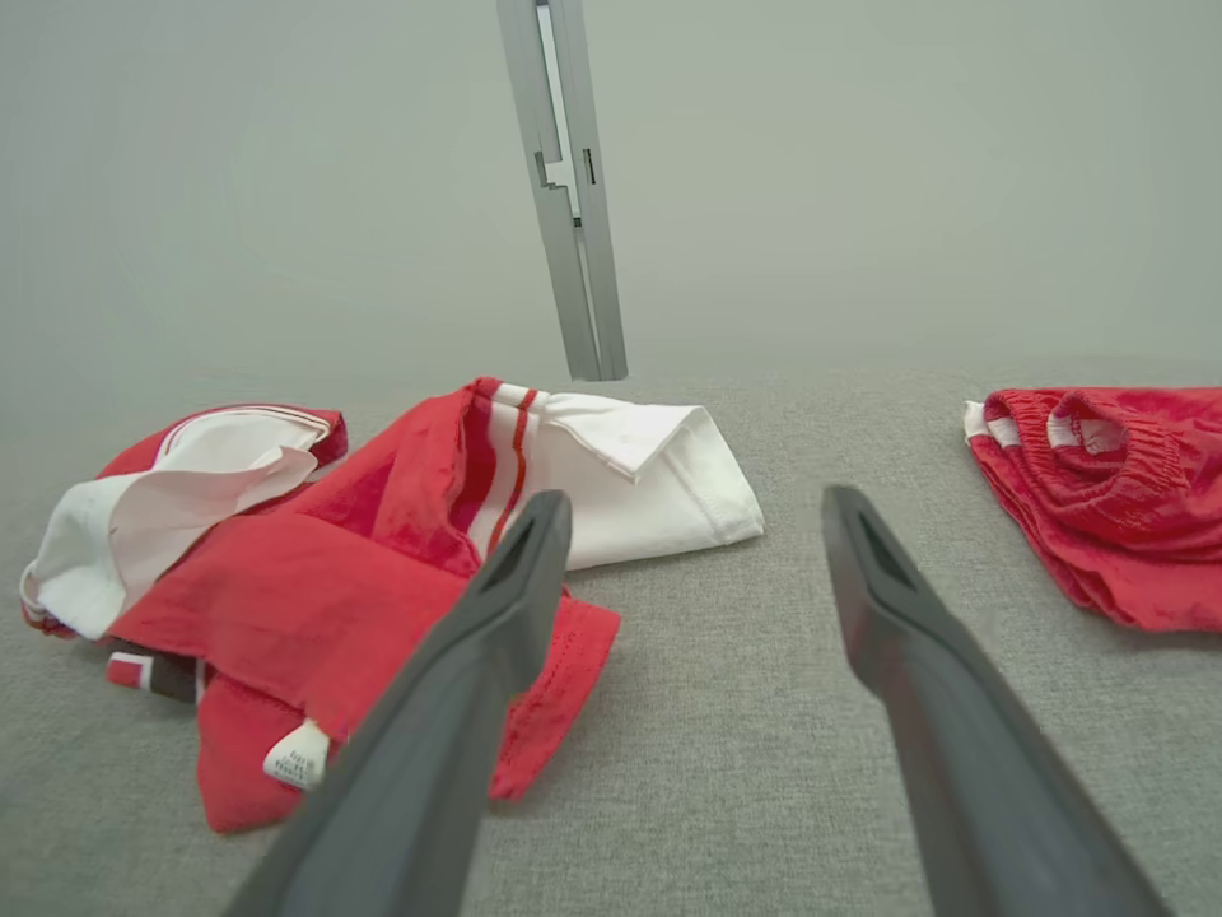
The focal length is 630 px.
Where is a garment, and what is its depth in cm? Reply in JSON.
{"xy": [274, 632], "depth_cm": 20.5}
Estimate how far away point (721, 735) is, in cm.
21.0
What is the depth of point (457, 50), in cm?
61.9
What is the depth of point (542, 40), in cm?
61.3
